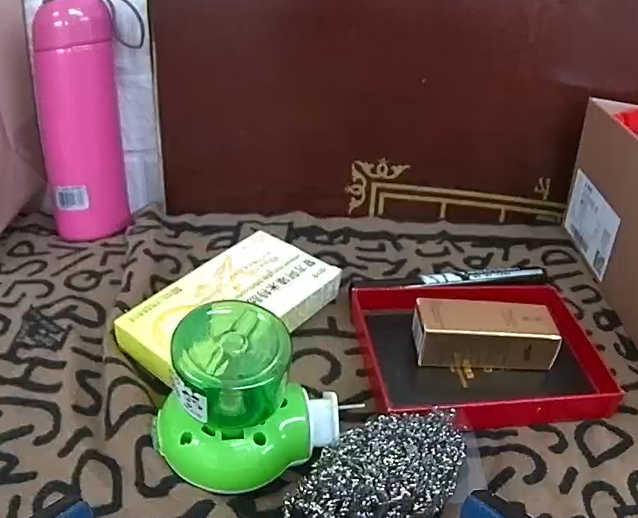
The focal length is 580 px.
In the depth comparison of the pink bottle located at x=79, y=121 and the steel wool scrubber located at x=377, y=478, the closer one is the steel wool scrubber.
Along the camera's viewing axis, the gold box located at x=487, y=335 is 306 millimetres out.
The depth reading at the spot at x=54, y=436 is 261 millimetres.
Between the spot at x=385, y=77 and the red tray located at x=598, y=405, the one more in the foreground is the red tray located at x=598, y=405.
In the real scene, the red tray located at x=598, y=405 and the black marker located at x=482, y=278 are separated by 117 millimetres, point to point.
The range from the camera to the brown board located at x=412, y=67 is 438 millimetres.
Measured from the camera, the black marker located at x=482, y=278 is 370 millimetres away.
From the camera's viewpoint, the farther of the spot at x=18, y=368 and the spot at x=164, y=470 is the spot at x=18, y=368.
